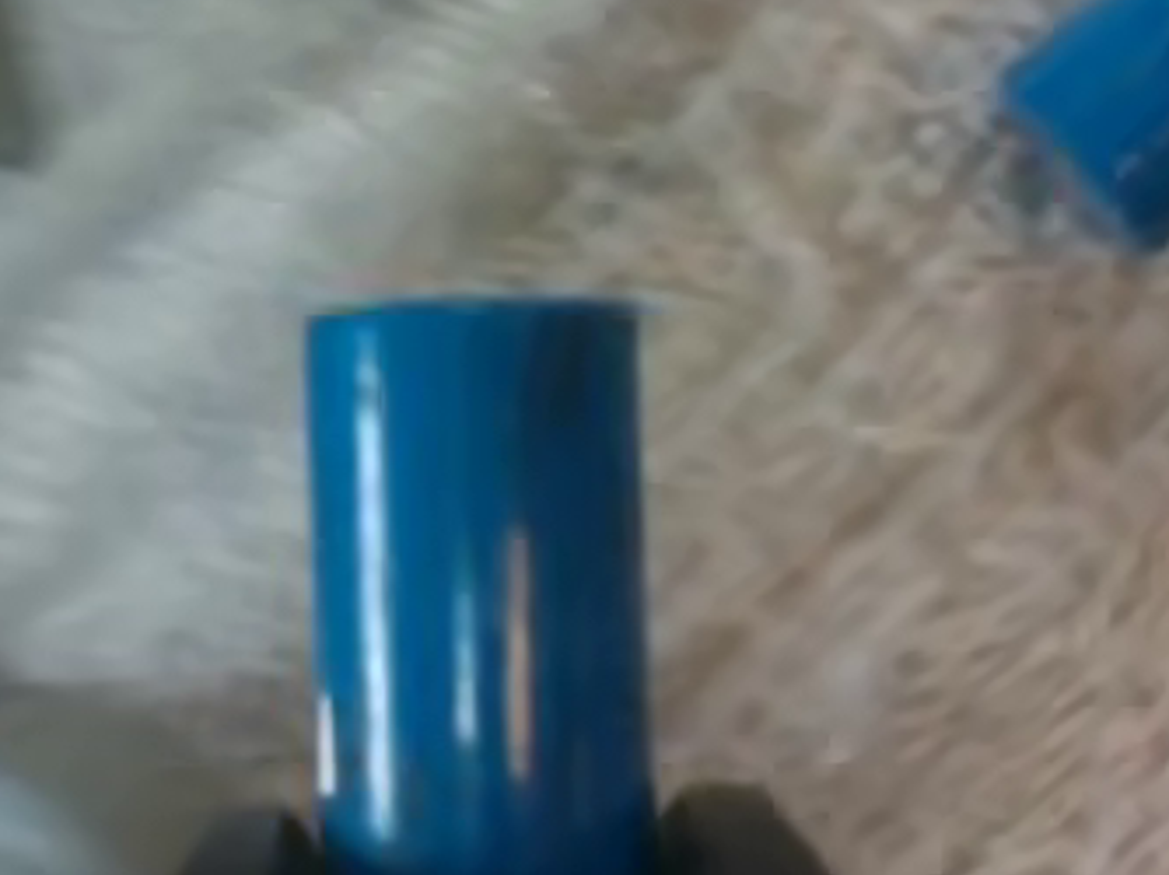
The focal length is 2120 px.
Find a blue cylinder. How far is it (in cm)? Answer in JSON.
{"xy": [488, 782], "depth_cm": 9.1}
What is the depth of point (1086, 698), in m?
0.168
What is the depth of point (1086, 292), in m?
0.168
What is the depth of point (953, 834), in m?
0.171
